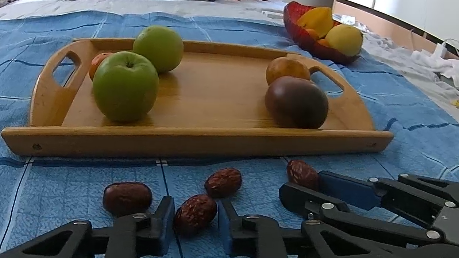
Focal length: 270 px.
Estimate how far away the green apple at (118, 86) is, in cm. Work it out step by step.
True size ≈ 5.4 cm
Endpoints: (92, 86), (158, 86)
Size in the image = 158 - 92 = 66 px
Depth = focal length × true size / size in the image = 270 × 5.4 / 66 = 22.1 cm
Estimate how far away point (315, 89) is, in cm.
23.0
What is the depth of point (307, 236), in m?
0.08
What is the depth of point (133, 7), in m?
0.78
